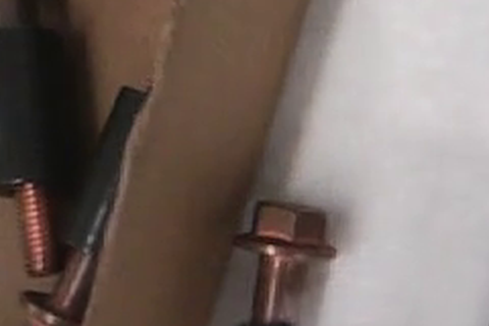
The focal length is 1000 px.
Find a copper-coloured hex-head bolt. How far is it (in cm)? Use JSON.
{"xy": [286, 237], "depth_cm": 19.3}
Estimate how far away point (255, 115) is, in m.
0.204
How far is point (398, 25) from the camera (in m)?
0.210
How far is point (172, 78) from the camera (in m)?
0.169
